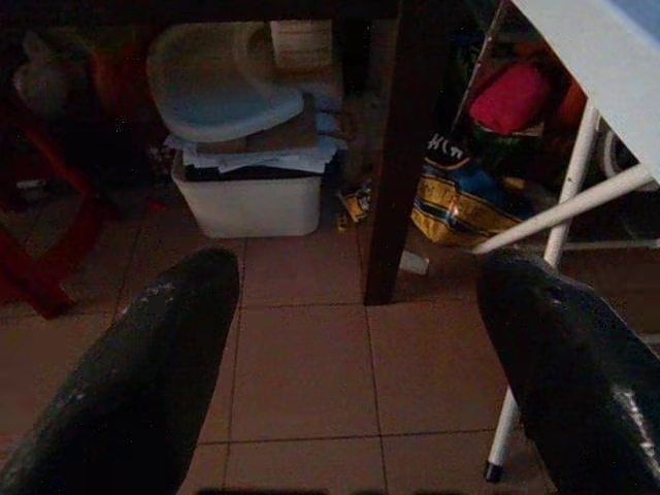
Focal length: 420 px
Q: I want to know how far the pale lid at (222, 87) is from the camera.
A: 34.2 in.
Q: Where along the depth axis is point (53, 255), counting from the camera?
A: 32.2 in.
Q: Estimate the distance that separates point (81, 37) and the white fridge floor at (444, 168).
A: Not visible.
